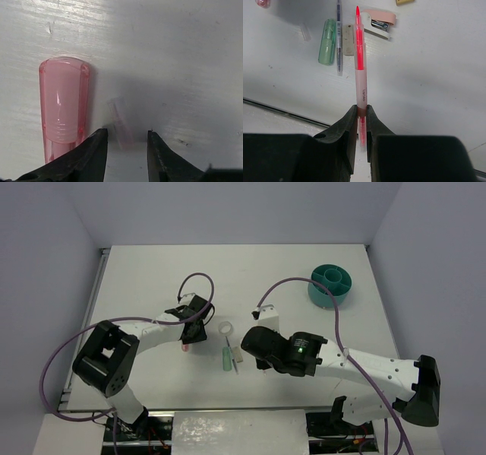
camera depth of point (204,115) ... 14.4 cm
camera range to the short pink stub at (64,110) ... 13.5 cm
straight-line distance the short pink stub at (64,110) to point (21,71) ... 3.5 cm
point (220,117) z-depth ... 14.4 cm
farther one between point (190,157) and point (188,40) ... point (190,157)
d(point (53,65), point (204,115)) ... 9.5 cm
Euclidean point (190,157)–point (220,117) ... 3.4 cm
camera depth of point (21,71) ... 14.1 cm
